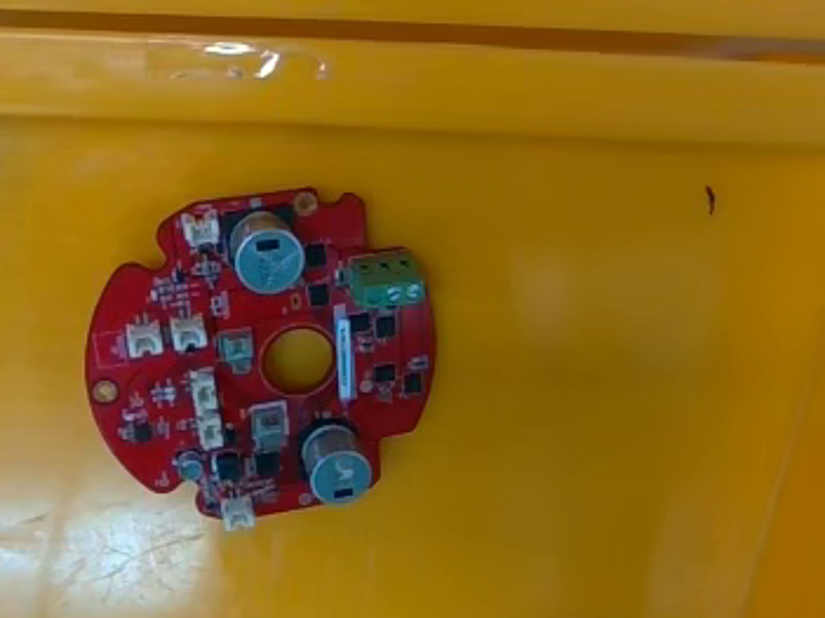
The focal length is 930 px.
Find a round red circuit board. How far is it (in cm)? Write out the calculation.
Location: (184, 365)
Edge pixels: (90, 400), (428, 308)
Size in pixels = √((428 - 90)² + (400 - 308)²) = 350 px
Physical size ≈ 9.0 cm
Distance from the camera = focal length · physical size / size in pixels = 930 · 9.0 / 350 = 23.9 cm
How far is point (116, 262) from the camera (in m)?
0.238
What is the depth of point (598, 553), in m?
0.280
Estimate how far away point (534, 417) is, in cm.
26.1
